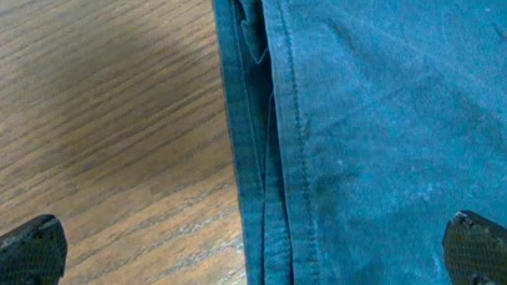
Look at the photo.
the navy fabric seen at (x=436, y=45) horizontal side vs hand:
Right
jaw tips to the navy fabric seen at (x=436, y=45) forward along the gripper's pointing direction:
0.171 meters
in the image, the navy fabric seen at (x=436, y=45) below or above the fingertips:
Above
